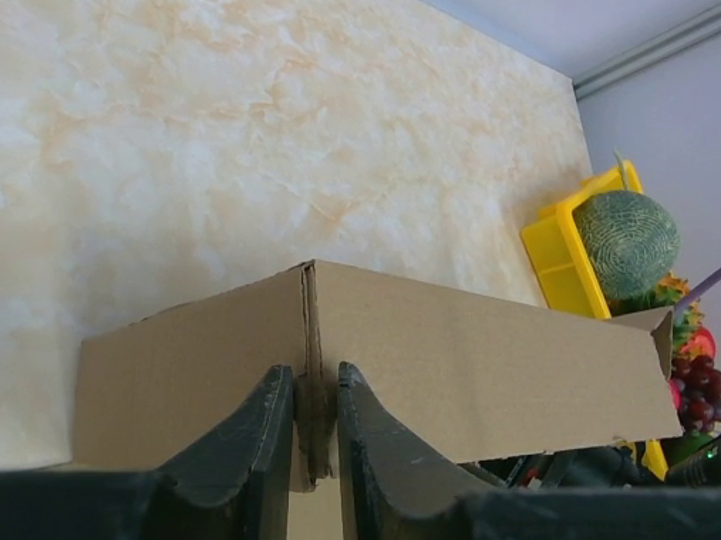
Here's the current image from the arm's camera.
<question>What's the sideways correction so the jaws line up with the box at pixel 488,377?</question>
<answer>6.1 centimetres to the right.</answer>
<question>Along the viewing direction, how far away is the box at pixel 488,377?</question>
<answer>19.4 centimetres.</answer>
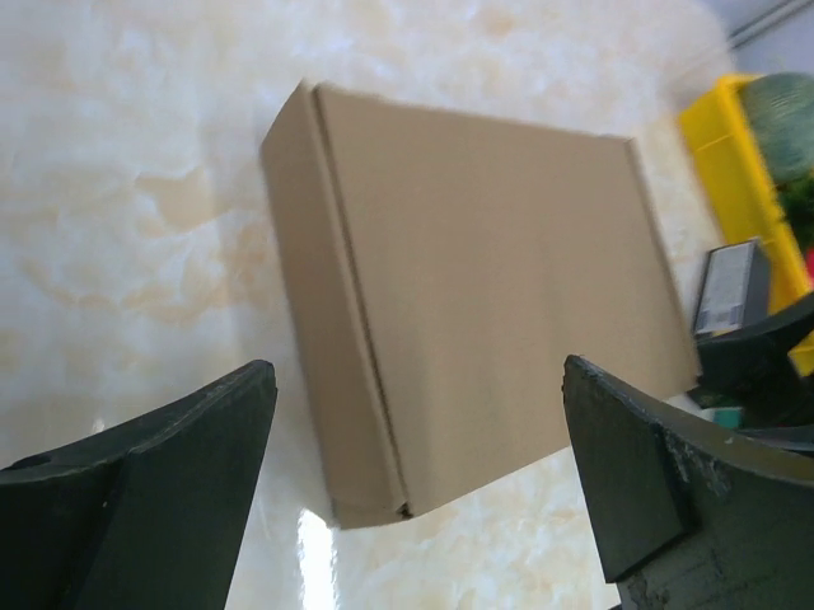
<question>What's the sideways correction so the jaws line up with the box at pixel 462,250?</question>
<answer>2.2 centimetres to the right.</answer>
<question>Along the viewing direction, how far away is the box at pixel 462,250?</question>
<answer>23.8 centimetres.</answer>
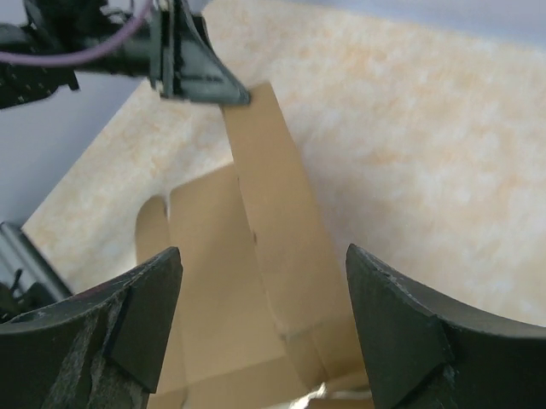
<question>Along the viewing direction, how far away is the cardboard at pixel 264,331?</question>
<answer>43.9 centimetres.</answer>
